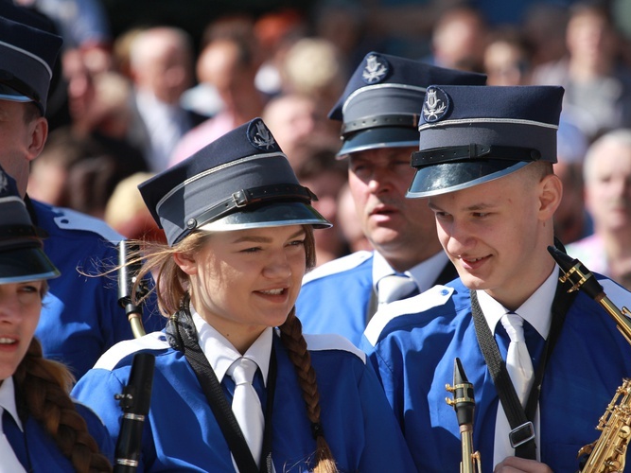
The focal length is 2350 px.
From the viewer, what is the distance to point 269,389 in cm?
827

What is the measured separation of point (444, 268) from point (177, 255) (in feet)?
9.02

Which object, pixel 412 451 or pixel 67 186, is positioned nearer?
pixel 412 451

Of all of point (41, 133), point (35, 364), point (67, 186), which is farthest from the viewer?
point (67, 186)

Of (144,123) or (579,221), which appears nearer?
(579,221)

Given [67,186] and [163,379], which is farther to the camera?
[67,186]

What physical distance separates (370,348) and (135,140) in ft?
40.2

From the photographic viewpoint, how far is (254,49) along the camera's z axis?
22392 millimetres

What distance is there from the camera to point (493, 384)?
851 cm

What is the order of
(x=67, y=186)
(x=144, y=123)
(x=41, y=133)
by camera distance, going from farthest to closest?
(x=144, y=123) → (x=67, y=186) → (x=41, y=133)

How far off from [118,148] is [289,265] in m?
10.3

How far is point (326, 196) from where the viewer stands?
1551 centimetres

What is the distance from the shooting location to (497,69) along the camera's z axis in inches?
830

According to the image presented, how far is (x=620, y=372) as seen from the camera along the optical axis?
8458mm

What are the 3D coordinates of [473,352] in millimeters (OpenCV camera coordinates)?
(585, 429, 8686)

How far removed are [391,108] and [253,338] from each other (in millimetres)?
2623

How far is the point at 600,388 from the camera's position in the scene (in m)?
8.42

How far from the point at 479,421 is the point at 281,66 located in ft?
47.2

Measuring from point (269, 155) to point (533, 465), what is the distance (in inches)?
57.5

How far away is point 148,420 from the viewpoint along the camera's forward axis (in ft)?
25.9

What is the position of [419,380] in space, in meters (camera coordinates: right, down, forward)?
(0.38, 0.53, 8.68)

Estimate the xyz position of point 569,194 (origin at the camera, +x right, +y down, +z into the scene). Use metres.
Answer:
(1.88, -0.31, 17.43)

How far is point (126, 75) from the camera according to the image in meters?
23.6
